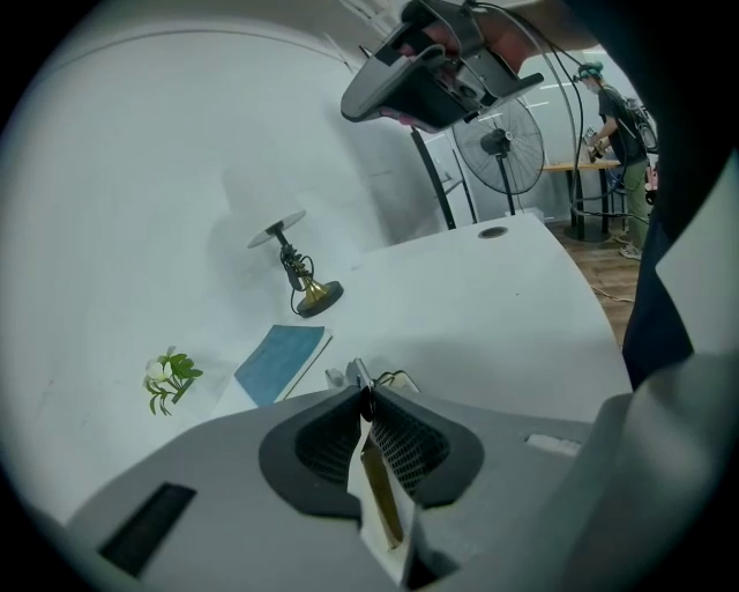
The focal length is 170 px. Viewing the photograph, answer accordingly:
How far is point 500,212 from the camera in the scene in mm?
1474

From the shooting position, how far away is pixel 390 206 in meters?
0.820

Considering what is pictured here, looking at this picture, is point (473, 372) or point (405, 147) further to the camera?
point (405, 147)

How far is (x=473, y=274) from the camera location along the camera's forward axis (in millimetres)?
252

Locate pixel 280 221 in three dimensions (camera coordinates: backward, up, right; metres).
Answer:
(-0.310, 0.147, -0.180)

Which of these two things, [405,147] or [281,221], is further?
[405,147]

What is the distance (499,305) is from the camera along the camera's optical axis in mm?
184

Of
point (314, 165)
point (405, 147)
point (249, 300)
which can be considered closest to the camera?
point (249, 300)

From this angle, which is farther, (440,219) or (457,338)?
(440,219)

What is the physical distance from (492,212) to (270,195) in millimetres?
2038

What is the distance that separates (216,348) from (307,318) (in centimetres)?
23.4

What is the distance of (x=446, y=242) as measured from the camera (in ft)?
1.291

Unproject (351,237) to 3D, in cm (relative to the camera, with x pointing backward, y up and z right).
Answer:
(-63.0, 21.5, -6.9)

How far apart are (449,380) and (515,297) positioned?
0.136 metres

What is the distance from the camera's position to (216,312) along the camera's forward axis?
32.6 cm

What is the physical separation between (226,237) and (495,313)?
553mm

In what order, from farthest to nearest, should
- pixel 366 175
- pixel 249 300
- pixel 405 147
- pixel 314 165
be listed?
1. pixel 405 147
2. pixel 366 175
3. pixel 314 165
4. pixel 249 300

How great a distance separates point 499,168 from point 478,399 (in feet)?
3.843

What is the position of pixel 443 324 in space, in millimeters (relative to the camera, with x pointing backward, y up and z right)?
(-203, -36, 91)

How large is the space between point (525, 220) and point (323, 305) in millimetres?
520

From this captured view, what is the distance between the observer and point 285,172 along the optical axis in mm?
457

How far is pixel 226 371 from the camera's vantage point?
324 mm

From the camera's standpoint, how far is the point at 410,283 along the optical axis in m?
0.312
